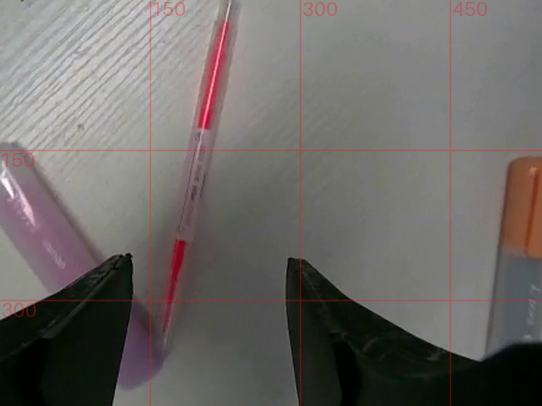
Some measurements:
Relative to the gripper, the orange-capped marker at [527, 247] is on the right.
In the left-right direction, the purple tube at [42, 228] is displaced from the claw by three inches to the left.
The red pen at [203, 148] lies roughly three inches from the fingertips.
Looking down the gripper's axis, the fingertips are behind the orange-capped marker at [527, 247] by two inches.
